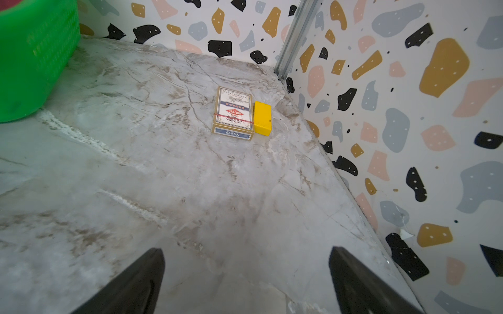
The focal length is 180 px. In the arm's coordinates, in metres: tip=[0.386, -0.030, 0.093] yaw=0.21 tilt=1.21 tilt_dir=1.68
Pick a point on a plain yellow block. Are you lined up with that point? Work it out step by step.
Plain yellow block: pixel (263, 117)
Going straight down, the gripper lands at: (224, 282)
Gap right in the picture ≈ 0.038 m
Gap up in the picture ≈ 0.207 m
Picture right, in the arm's axes = (cos(yaw), sin(yaw)) = (cos(0.21), sin(0.21)) = (0.978, 0.208)
Picture up, in the arm's axes = (-sin(yaw), cos(yaw)) = (-0.208, 0.978)
Move = gap right * picture right + gap up * picture up = 0.038 * (0.978, 0.208) + 0.207 * (-0.208, 0.978) = (-0.006, 0.210) m
Target = tip + move = (0.386, -0.030) + (-0.006, 0.210) = (0.380, 0.180) m
Distance to move = sqrt((-0.006)^2 + 0.210^2) = 0.210 m
Lined up (within 0.02 m)? 0.210 >= 0.02, so no
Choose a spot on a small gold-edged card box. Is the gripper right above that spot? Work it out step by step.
Small gold-edged card box: pixel (234, 112)
Going straight down, the gripper lands at: (224, 282)
Gap right in the picture ≈ -0.010 m (as if seen from straight overhead; perspective puts the point's pixel right of the landing spot)
Gap up in the picture ≈ 0.195 m
Picture right, in the arm's axes = (cos(yaw), sin(yaw)) = (cos(0.21), sin(0.21)) = (0.978, 0.208)
Picture up, in the arm's axes = (-sin(yaw), cos(yaw)) = (-0.208, 0.978)
Move = gap right * picture right + gap up * picture up = -0.010 * (0.978, 0.208) + 0.195 * (-0.208, 0.978) = (-0.050, 0.189) m
Target = tip + move = (0.386, -0.030) + (-0.050, 0.189) = (0.336, 0.159) m
Distance to move = sqrt((-0.050)^2 + 0.189^2) = 0.196 m
Lined up (within 0.02 m)? 0.196 >= 0.02, so no
